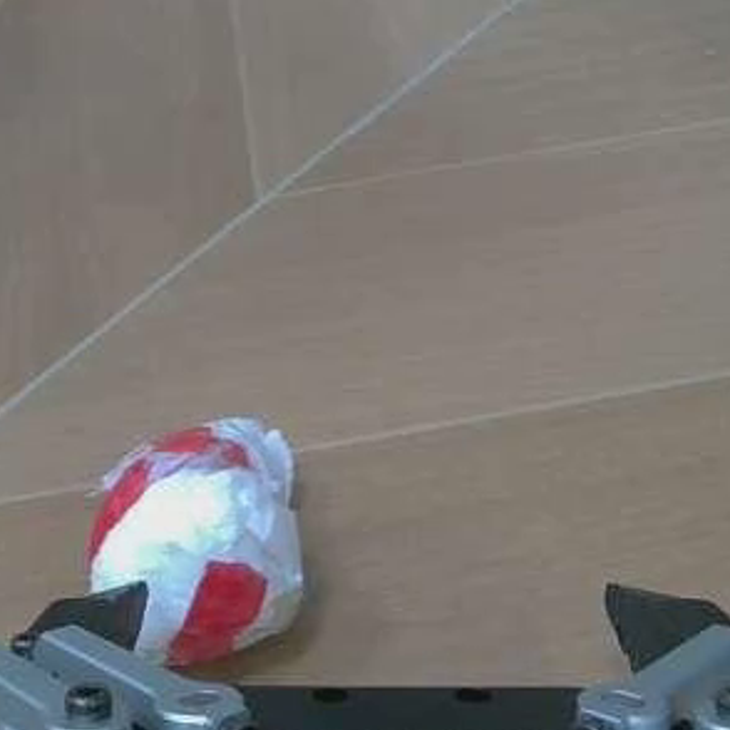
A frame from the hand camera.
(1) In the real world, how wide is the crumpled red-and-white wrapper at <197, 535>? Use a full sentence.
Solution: The span of the crumpled red-and-white wrapper at <197, 535> from edge to edge is 5.3 cm.
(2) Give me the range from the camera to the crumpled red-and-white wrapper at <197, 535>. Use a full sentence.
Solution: In this image, the depth of the crumpled red-and-white wrapper at <197, 535> is roughly 22.9 cm.
